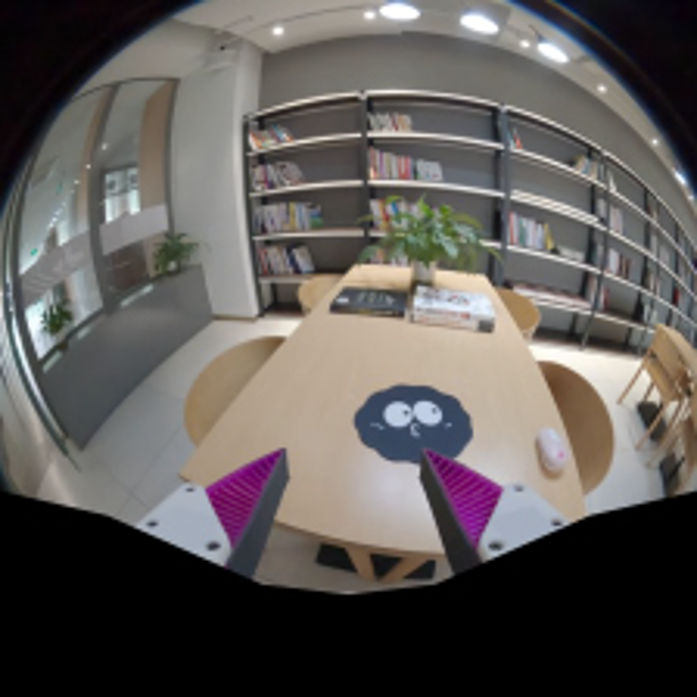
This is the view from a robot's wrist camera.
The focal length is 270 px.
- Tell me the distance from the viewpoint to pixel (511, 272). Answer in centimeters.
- 216.9 cm.
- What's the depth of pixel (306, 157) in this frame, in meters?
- 2.083 m.
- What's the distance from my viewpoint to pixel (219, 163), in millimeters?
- 1884 mm.
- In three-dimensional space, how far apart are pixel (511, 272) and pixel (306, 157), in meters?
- 2.222 m.
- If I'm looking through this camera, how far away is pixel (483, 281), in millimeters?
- 1200 mm.
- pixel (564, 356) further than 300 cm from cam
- No.
